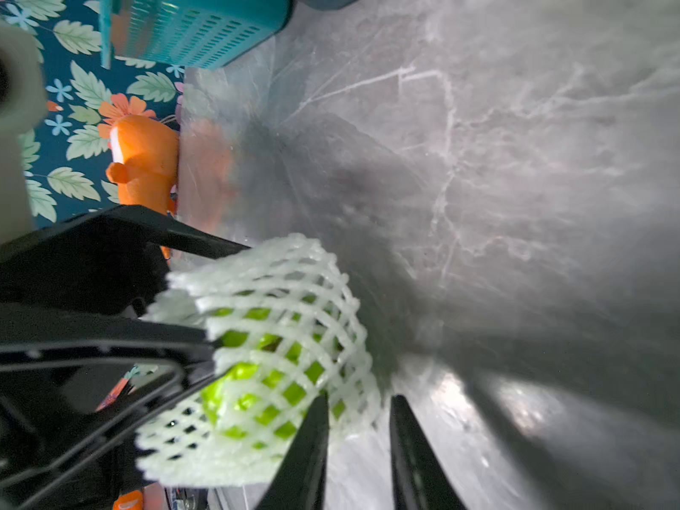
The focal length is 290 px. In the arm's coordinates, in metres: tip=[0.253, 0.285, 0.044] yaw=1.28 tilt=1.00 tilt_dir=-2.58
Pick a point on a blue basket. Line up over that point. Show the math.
Blue basket: at (182, 32)
Going straight down, the gripper lands at: (418, 387)
Offset right in the picture: about -0.172 m
Offset up in the picture: about 0.227 m
Picture right, in the arm's axes = (cos(yaw), sin(yaw)) = (cos(1.28), sin(1.28)) = (0.287, 0.958)
Picture up, in the arm's axes = (-sin(yaw), cos(yaw)) = (-0.958, 0.287)
Move = offset right * picture right + offset up * picture up = -0.172 * (0.287, 0.958) + 0.227 * (-0.958, 0.287) = (-0.267, -0.100) m
New position = tip + move = (0.253, 0.285) + (-0.267, -0.100) = (-0.014, 0.185) m
Length of the move = sqrt((-0.267)^2 + (-0.100)^2) = 0.285 m
Lined up to begin with (within 0.02 m)? 0.285 >= 0.02, so no
